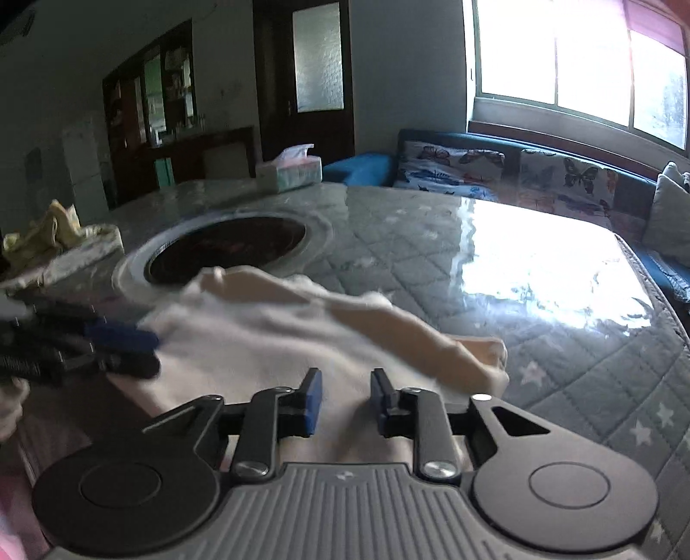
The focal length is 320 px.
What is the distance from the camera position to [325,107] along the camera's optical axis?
2.38m

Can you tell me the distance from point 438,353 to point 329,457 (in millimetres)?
93

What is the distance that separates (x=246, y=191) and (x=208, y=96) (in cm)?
253.3

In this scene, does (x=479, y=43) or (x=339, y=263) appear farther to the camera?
(x=479, y=43)

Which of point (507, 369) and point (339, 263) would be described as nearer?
point (507, 369)

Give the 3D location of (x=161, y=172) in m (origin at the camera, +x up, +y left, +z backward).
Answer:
(1.660, 2.399, -3.487)

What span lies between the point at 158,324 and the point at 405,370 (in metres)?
0.20

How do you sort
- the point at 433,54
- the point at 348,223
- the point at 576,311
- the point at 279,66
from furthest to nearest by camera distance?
1. the point at 279,66
2. the point at 433,54
3. the point at 348,223
4. the point at 576,311

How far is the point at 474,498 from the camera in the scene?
0.158 ft

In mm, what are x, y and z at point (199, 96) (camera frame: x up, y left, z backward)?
(1911, 1369, -2366)

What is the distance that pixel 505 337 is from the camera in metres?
0.24

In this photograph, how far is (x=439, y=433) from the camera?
0.07 m

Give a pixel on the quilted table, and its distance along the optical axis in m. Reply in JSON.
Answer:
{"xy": [560, 345], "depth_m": 0.222}

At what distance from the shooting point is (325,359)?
176 mm

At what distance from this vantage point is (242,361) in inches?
7.48

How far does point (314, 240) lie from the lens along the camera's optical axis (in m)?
0.41

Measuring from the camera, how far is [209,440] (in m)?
0.07

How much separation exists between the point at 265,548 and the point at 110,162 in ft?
16.77
